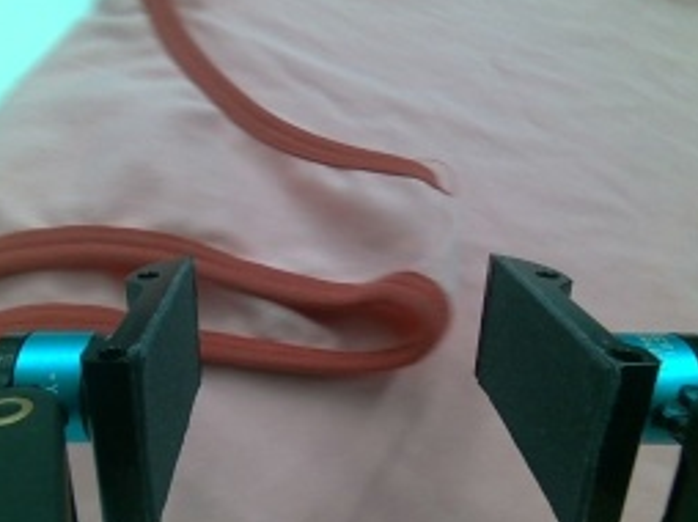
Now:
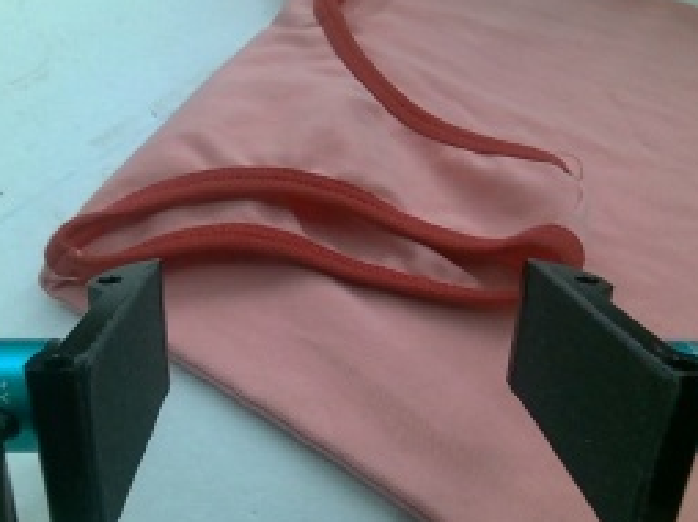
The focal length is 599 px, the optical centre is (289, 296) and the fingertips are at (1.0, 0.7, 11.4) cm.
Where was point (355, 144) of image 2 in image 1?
[178, 177]
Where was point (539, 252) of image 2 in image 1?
[394, 309]
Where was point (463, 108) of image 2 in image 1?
[325, 97]
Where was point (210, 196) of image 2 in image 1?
out of view
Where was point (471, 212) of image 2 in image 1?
[328, 246]
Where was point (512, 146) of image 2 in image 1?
[371, 157]
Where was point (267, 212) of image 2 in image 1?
[69, 285]
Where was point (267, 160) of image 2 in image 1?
[63, 217]
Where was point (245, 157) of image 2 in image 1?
[35, 216]
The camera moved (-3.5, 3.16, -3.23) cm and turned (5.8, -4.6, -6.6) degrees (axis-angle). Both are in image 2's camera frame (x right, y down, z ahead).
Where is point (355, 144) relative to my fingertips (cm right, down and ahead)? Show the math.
Match in image 1: (178, 177)
Lens distortion: small
With the camera's turn undone = (178, 177) rotated by (-5.8, 4.6, 6.6) degrees = (239, 231)
Disparity in x = 239 - 355 = -116 px
Pixels from centre = 239 - 289 = -50 px
Depth = (focal length * move right - pixels from centre * move ahead) / disparity = (599 * (-3.5) - (-50) * (-3.23)) / (-116) = (-2096.5 - 161.5) / (-116) = -2258 / (-116) = 19.5 cm
Right of the camera = (x - centre x) * depth / focal length = (355 - 289) * 19.5 / 599 = 2.1 cm
Down from the camera = (y - centre y) * depth / focal length = (144 - 296) * 19.5 / 599 = -4.9 cm
Offset = (right, down, depth) - fingertips = (2.1, -4.9, 19.5) - (1.0, 0.7, 11.4) = (1.1, -5.6, 8.1) cm
Between the fingers? no
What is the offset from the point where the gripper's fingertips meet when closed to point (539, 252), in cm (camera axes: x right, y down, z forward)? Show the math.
Match in image 1: (394, 309)
Lens distortion: small
With the camera's turn undone = (394, 309) rotated by (-5.8, 4.6, 6.6) degrees = (440, 386)
Disparity in y = 386 - 252 = 134 px
Pixels from centre = 386 - 296 = 90 px
Depth = (focal length * move down - pixels from centre * move ahead) / disparity = (599 * 3.16 - 90 * (-3.23)) / 134 = (1892.84 - (-290.7)) / 134 = 2183.54 / 134 = 16.3 cm
Right of the camera = (x - centre x) * depth / focal length = (539 - 289) * 16.3 / 599 = 6.8 cm
Down from the camera = (y - centre y) * depth / focal length = (252 - 296) * 16.3 / 599 = -1.2 cm
Offset = (right, down, depth) - fingertips = (6.8, -1.2, 16.3) - (1.0, 0.7, 11.4) = (5.8, -1.9, 4.9) cm
Between the fingers? no
